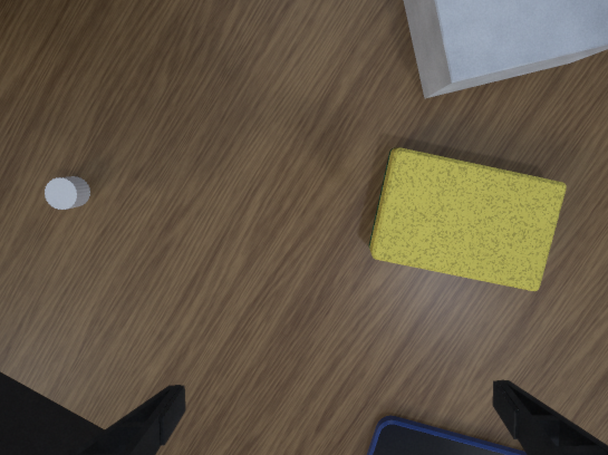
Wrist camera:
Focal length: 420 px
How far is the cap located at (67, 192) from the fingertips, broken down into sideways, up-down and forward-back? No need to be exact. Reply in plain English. The displacement from the fingertips to the cap located at (67, 192) in the end-effector frame is 0.17 m to the left, 0.05 m up and 0.14 m forward.
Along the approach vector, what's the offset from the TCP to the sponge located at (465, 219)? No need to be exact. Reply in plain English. Depth-wise, along the approach, the sponge located at (465, 219) lies in front of the fingers by 0.12 m.
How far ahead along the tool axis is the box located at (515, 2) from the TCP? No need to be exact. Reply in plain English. Along where the gripper points, the separation between its tips and the box located at (515, 2) is 0.08 m.
